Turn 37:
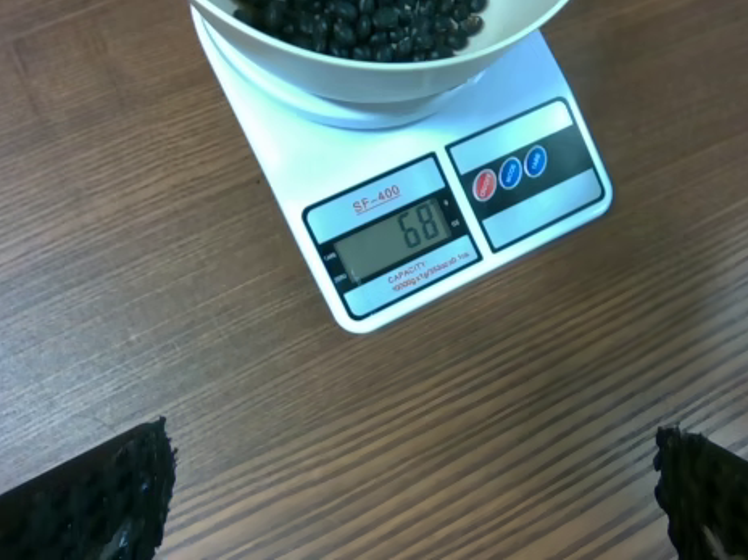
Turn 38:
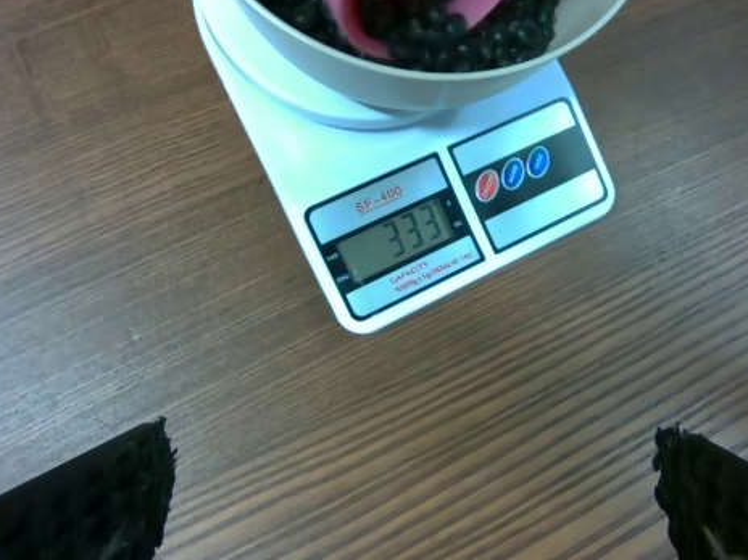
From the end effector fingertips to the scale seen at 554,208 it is 18 cm.
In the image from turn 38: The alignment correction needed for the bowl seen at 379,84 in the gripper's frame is 2 cm left and 5 cm up.
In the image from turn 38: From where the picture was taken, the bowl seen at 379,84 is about 17 cm away.
